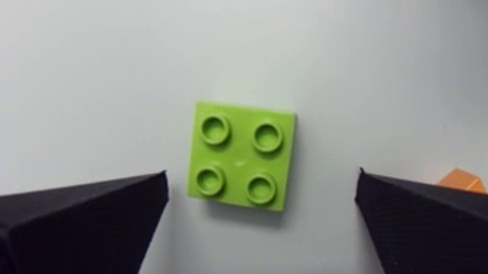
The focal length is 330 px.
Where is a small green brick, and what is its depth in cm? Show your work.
Location: (241, 134)
Opposite edges: (191, 149), (289, 163)
Size in the image = √((289 - 191)² + (163 - 149)²) = 99 px
Real size ≈ 3.1 cm
Depth = focal length · real size / size in the image = 330 · 3.1 / 99 = 10.3 cm
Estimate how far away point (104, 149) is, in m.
0.13
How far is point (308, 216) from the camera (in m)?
0.12
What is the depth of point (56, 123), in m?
0.13
